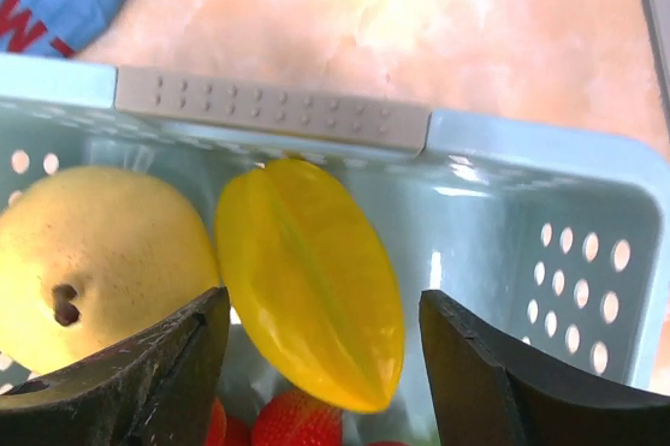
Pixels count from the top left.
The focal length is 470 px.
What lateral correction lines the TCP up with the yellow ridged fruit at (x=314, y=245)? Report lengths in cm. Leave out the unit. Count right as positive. -0.3
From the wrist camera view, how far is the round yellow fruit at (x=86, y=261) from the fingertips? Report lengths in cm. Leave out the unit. 7.1
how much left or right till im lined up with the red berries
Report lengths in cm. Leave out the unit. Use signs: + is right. -1.0
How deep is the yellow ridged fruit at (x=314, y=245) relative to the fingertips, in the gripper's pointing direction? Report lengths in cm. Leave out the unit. 1.0
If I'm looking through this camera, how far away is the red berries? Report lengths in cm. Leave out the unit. 18.3
